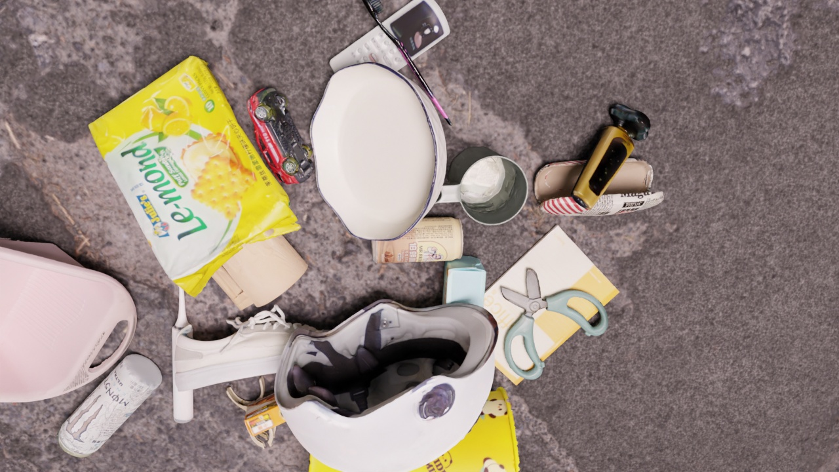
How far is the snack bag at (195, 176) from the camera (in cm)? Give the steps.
Edges: (137, 91), (237, 252)
Physical size parallel to the image plane ~ 21.7 cm
Size in the image = sqrt((237 - 137)**2 + (252 - 91)**2) = 190 px
Focal length ~ 600 px
Depth = focal length * physical size / size in the image = 600 * 21.7 / 190 = 68.5 cm
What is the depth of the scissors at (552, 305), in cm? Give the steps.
Edges: (530, 267), (530, 380)
Physical size parallel to the image plane ~ 16.0 cm
Size in the image = 380 - 267 = 113 px
Depth = focal length * physical size / size in the image = 600 * 16.0 / 113 = 85.0 cm
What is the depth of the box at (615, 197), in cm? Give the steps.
Edges: (536, 197), (663, 192)
Physical size parallel to the image plane ~ 16.6 cm
Size in the image = sqrt((663 - 536)**2 + (197 - 192)**2) = 127 px
Depth = focal length * physical size / size in the image = 600 * 16.6 / 127 = 78.4 cm
